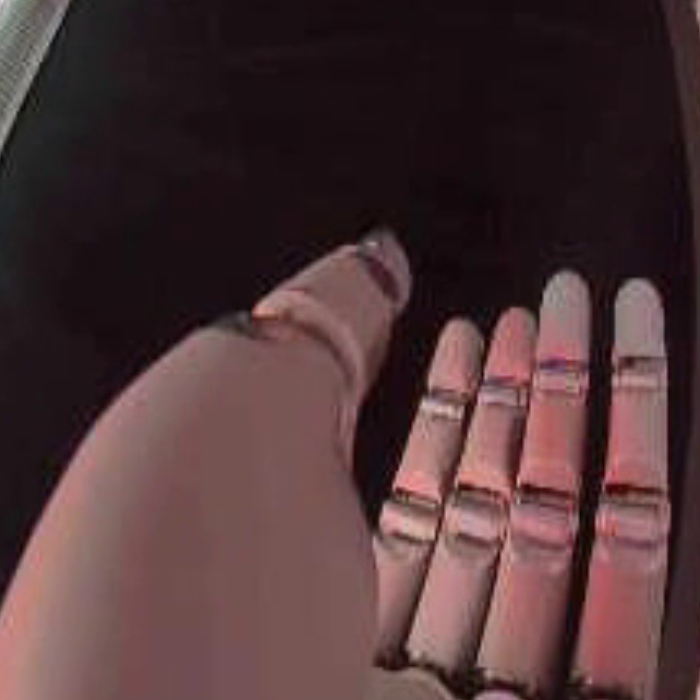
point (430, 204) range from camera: 54.5 centimetres
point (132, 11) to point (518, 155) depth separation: 33.3 centimetres
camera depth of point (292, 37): 72.0 centimetres
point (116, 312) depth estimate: 64.6 centimetres
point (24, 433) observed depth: 63.9 centimetres
